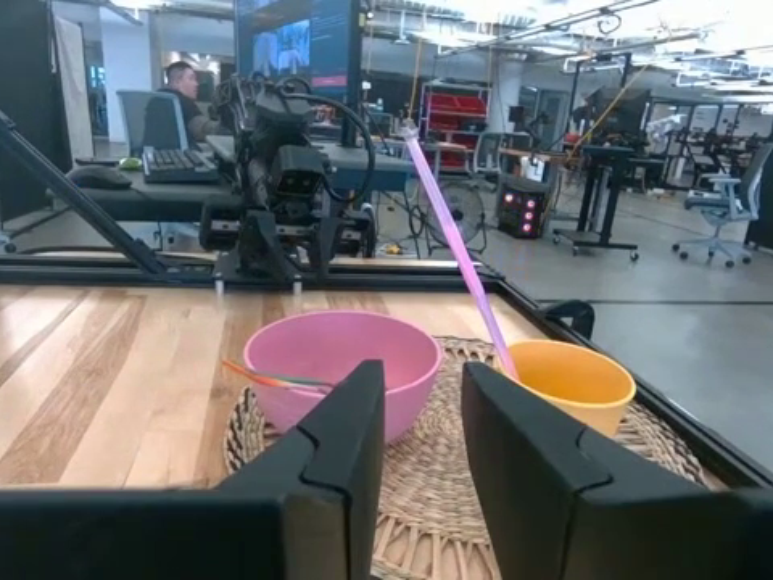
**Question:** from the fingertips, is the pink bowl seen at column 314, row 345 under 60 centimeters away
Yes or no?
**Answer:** Yes

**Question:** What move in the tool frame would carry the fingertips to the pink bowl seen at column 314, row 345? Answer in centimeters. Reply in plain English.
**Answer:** In the end effector's own frame, reaching the pink bowl seen at column 314, row 345 takes a move of 6.5 centimeters to the left, 15.2 centimeters down and 32.0 centimeters forward.

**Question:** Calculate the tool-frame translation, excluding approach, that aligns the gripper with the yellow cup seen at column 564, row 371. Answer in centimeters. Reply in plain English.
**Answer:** To line the gripper up with the yellow cup seen at column 564, row 371 in its own frame, it should move 11.5 centimeters to the right and 11.8 centimeters down.

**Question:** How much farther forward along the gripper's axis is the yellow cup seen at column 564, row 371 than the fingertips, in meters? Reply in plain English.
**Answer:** In the pointing direction, the distance still to close between the jaws and the yellow cup seen at column 564, row 371 is 0.213 meters.

